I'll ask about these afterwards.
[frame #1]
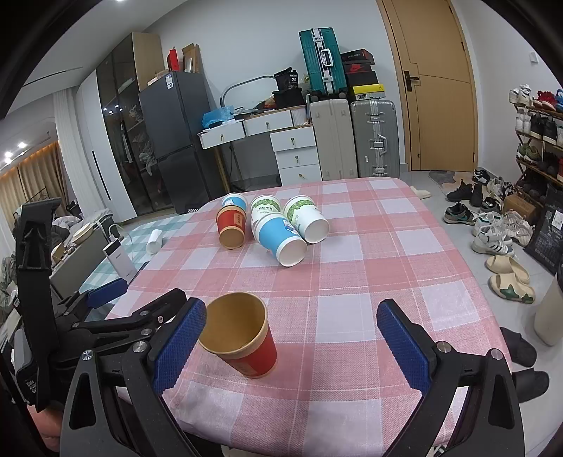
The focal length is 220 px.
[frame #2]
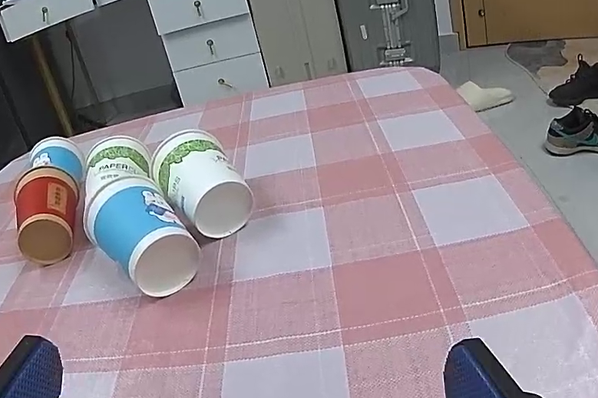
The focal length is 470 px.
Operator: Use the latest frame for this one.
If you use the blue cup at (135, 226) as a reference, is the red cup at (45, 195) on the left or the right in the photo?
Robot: left
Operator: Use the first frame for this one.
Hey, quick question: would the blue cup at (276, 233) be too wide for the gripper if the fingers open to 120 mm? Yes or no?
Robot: no
